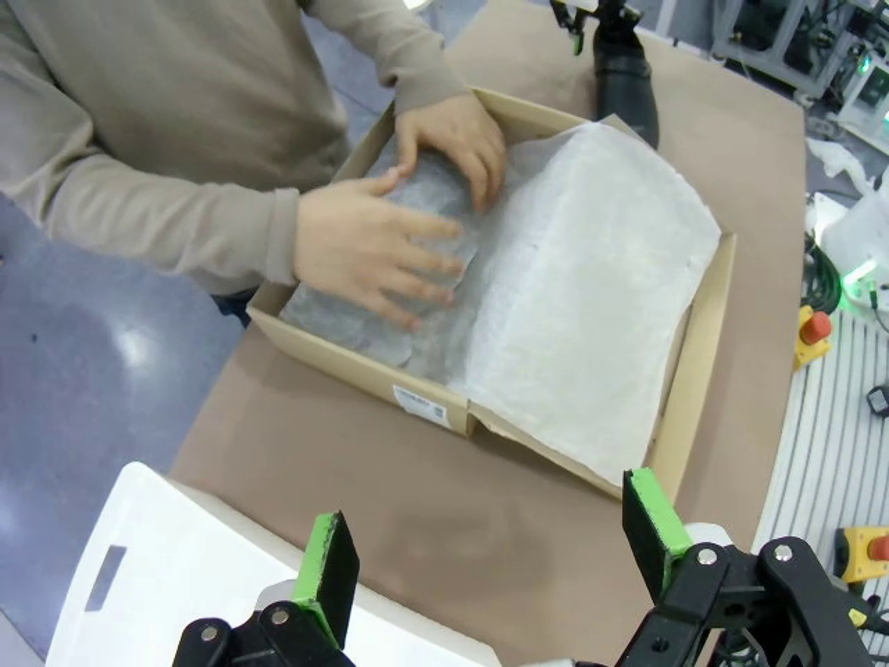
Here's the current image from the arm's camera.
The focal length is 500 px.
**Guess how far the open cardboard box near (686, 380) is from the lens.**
48.4 centimetres

